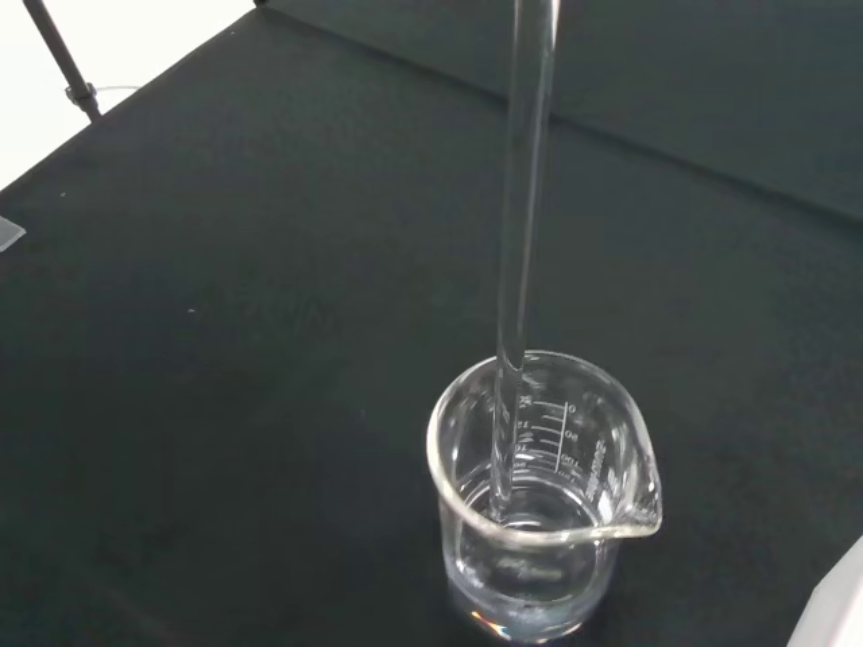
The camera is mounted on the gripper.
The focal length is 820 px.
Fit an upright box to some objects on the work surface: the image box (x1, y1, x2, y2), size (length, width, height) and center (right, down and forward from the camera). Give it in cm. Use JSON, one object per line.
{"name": "clear glass beaker", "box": [426, 350, 662, 643], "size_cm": [6.4, 6.3, 9.6], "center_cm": [3.5, 6.6, 28.7]}

